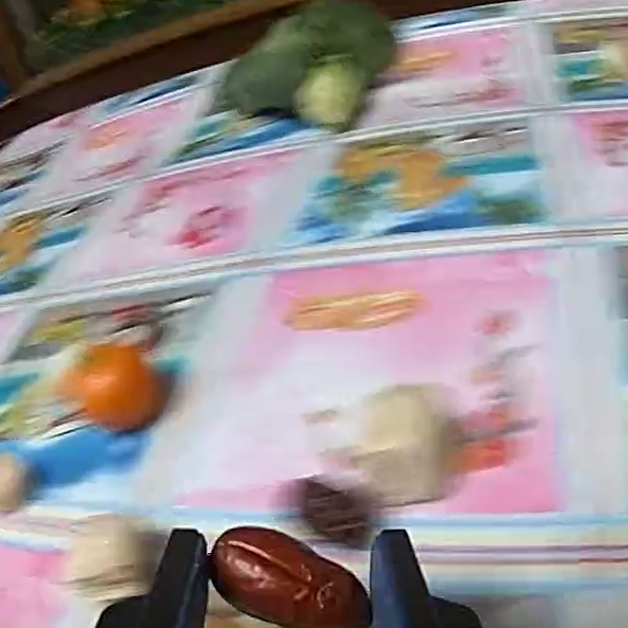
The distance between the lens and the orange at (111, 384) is 0.231 m.
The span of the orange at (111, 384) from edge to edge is 0.036 m.
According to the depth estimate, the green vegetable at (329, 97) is 0.392 m from the camera.
